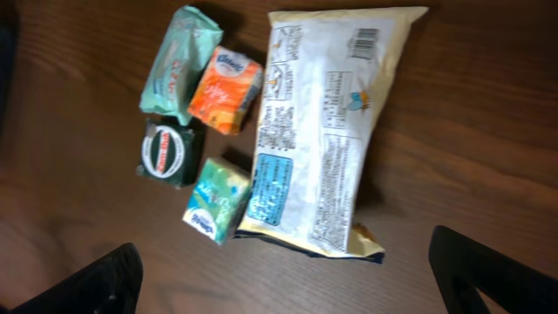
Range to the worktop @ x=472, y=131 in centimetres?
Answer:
23.0
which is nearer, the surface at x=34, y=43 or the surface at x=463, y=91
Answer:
surface at x=463, y=91
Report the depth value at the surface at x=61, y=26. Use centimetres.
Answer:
38.6
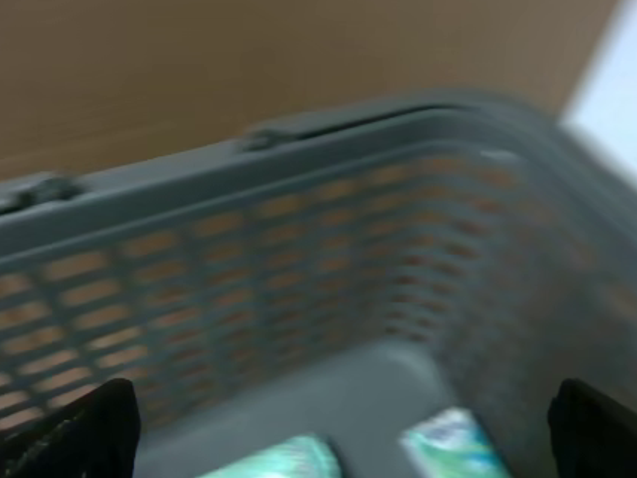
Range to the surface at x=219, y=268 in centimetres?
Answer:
29.0
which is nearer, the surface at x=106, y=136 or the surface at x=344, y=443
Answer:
surface at x=106, y=136
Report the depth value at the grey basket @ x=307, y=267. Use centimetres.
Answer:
32.6
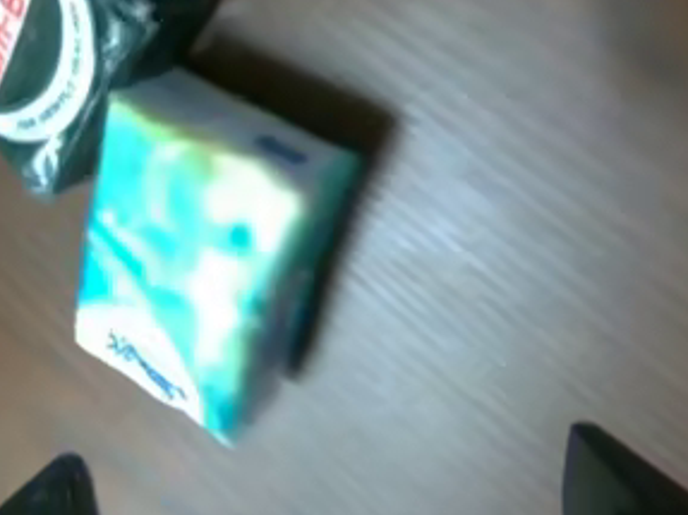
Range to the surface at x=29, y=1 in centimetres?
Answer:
16.6
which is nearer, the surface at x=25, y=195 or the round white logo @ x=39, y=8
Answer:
round white logo @ x=39, y=8
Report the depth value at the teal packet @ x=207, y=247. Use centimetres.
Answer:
16.3
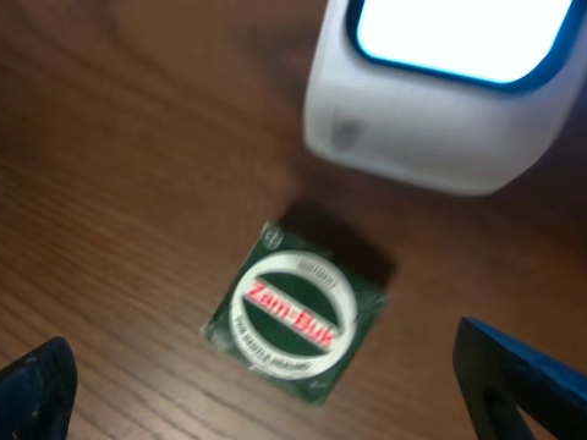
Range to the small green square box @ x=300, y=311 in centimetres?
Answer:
17.6
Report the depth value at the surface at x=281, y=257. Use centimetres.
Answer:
18.2
